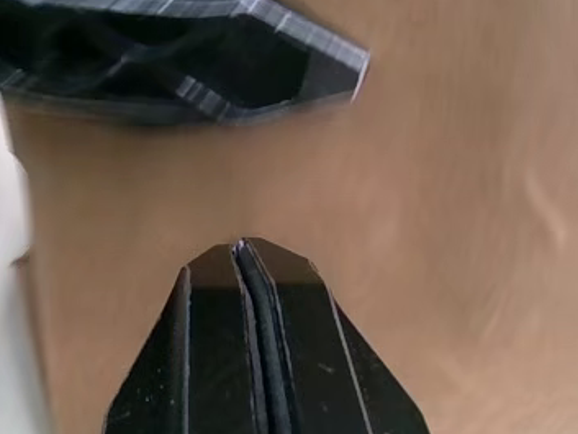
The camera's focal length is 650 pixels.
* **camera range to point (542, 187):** 113 millimeters
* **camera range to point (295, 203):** 108 millimeters
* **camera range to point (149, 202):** 104 millimeters
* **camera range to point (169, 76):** 86 millimeters
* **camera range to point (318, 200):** 109 millimeters
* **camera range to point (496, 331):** 130 millimeters
